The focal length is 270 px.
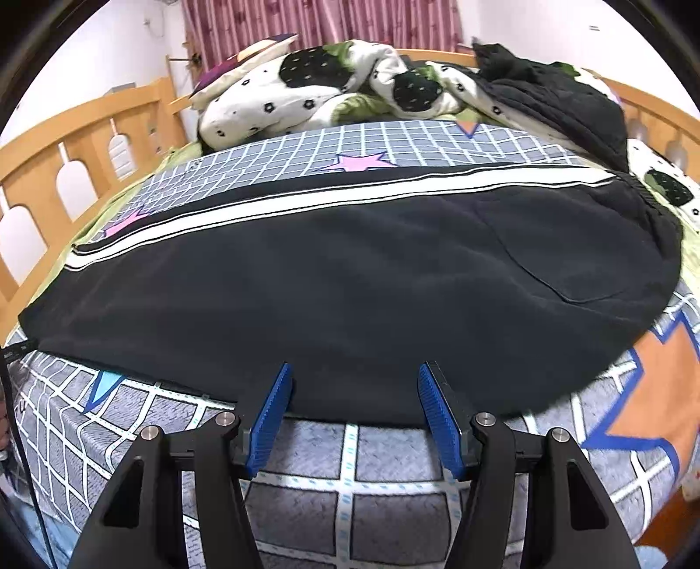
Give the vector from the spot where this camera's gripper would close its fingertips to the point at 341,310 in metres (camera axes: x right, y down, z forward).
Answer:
(-0.009, -0.029, 0.029)

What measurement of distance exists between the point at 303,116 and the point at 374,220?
1.616ft

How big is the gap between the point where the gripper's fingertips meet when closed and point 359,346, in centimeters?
1.5

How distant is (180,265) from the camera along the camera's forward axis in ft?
0.682

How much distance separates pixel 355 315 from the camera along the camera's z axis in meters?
0.154

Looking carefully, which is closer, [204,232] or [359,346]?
[359,346]

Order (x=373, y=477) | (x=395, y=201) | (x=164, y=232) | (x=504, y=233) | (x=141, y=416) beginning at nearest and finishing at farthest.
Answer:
(x=373, y=477), (x=141, y=416), (x=504, y=233), (x=395, y=201), (x=164, y=232)

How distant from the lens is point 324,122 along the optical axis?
0.511 meters

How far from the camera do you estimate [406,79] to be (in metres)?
0.456

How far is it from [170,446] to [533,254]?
0.785 ft

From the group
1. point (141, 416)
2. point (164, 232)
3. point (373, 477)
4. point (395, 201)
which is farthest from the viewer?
point (164, 232)

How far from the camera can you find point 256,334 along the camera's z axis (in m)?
0.153

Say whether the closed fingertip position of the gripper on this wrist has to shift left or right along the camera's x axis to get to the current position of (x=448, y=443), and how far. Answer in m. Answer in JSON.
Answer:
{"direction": "right", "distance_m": 0.028}

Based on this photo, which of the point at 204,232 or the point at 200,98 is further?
the point at 200,98

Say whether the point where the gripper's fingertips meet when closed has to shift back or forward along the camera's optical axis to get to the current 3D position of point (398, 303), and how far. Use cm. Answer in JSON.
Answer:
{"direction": "forward", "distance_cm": 2.6}

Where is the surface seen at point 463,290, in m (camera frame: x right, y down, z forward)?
(0.065, -0.004, 0.151)

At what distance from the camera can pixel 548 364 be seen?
10.9 centimetres

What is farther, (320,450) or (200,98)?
(200,98)

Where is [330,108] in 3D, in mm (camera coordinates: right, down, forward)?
(-55, -427, 497)

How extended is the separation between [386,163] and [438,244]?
22.3 centimetres

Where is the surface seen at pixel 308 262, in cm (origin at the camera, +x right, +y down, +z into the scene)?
(-3.3, -2.5, 18.7)

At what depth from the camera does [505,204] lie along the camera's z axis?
21.5 cm

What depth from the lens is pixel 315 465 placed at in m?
0.099

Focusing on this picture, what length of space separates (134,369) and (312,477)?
0.148 metres

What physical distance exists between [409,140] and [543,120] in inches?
16.73

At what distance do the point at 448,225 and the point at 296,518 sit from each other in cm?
21.2

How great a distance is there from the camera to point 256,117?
1.638 ft
